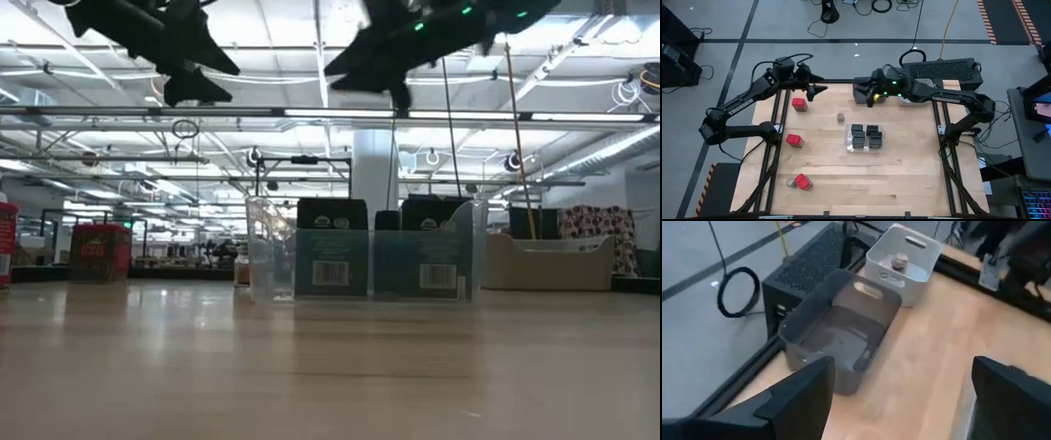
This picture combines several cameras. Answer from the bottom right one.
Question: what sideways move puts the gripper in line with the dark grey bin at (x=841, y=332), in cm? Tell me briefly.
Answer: Looks like 8.1 centimeters left.

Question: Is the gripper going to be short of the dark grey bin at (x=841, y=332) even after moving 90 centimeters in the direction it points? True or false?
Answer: False

